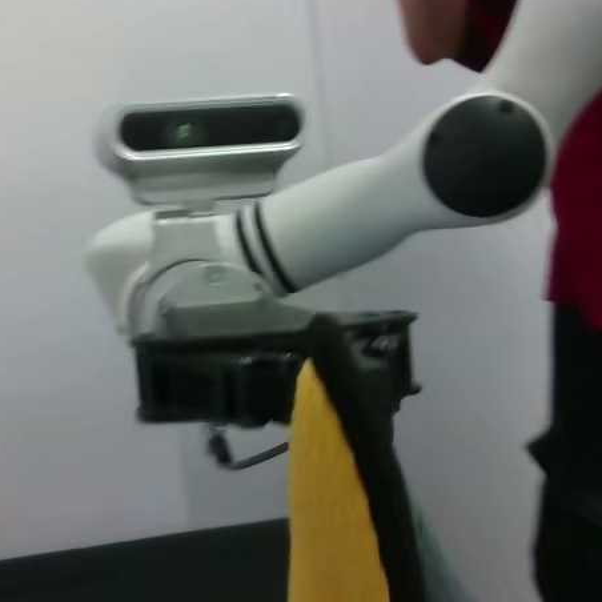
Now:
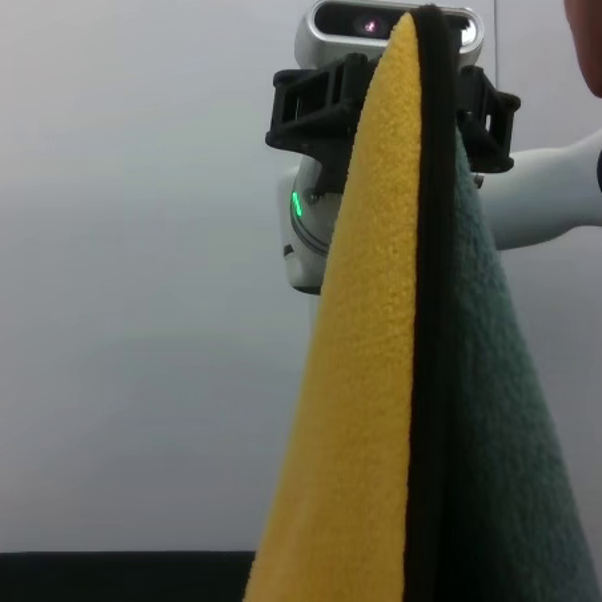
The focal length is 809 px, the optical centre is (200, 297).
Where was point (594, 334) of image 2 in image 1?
[419, 279]
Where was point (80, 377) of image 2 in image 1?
out of view
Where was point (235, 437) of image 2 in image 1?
[86, 430]
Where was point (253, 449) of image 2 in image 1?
[106, 439]
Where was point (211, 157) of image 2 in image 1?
[31, 142]
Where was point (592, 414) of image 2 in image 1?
[421, 354]
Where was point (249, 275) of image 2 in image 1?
[85, 262]
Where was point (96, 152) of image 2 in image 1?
out of view
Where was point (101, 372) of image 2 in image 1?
out of view
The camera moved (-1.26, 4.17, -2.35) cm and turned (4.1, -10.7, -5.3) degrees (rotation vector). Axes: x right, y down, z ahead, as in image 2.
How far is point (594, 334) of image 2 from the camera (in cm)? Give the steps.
Same point in image 1: (419, 279)
Lens distortion: small
With the camera's turn undone = (419, 279) rotated by (-4.1, 10.7, 5.3) degrees = (590, 367)
Parallax in y = 367 - 334 = 33 px
Pixels from centre = 367 - 297 = 70 px
Depth = (focal length * move down - pixels from centre * move ahead) / parallax = (809 * 4.17 - 70 * (-2.35)) / 33 = (3373.53 - (-164.5)) / 33 = 3538.03 / 33 = 107.2 cm
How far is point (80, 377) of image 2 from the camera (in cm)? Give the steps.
Same point in image 1: out of view, so can't triangulate
Depth ≈ 81.3 cm
